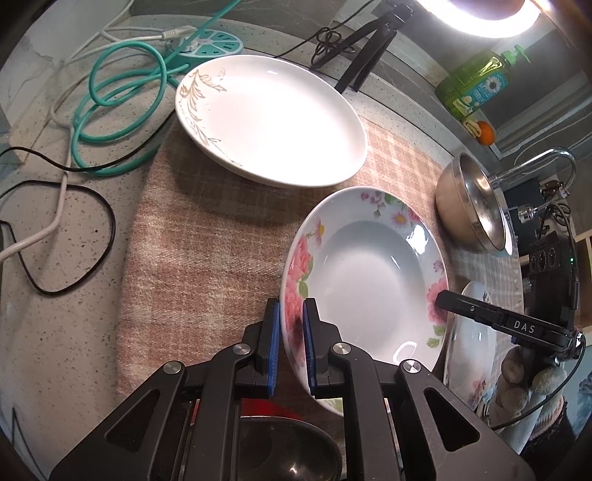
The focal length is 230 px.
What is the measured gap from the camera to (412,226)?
189 mm

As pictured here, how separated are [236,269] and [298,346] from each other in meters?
0.065

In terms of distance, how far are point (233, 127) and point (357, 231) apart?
0.453 ft

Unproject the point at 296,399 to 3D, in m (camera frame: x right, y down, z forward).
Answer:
(0.003, 0.112, 0.139)

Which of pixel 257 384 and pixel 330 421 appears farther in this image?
pixel 330 421

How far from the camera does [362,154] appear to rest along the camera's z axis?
18.8 centimetres

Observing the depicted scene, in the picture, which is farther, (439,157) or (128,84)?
(439,157)

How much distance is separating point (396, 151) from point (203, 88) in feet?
0.835

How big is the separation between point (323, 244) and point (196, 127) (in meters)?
0.134

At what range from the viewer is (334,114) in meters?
0.216

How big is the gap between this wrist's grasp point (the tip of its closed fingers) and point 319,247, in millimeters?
46

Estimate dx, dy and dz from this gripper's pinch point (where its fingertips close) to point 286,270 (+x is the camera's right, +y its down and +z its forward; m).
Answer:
(-0.003, -0.022, -0.007)

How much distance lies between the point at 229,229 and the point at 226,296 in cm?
4.5

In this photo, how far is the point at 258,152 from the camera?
177mm

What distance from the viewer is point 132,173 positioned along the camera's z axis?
162mm

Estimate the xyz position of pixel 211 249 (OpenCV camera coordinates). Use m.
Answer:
(-0.053, 0.003, 0.144)

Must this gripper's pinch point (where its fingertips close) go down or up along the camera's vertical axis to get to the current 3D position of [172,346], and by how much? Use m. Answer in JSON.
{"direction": "down", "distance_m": 0.029}

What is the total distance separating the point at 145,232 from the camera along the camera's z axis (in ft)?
0.409

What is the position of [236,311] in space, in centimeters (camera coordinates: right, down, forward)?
(-3.6, 4.3, 14.2)

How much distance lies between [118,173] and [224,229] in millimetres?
124

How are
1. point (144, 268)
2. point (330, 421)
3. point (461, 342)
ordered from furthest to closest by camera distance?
point (461, 342), point (330, 421), point (144, 268)

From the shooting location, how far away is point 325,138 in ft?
0.705

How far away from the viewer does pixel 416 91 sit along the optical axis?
334 mm

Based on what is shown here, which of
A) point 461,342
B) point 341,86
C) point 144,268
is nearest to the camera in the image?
point 144,268

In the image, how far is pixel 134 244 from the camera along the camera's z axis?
0.392ft

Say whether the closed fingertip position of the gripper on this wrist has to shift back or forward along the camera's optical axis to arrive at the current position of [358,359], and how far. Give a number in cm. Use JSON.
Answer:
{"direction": "back", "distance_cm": 5.8}

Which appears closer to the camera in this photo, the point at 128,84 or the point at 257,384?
the point at 257,384
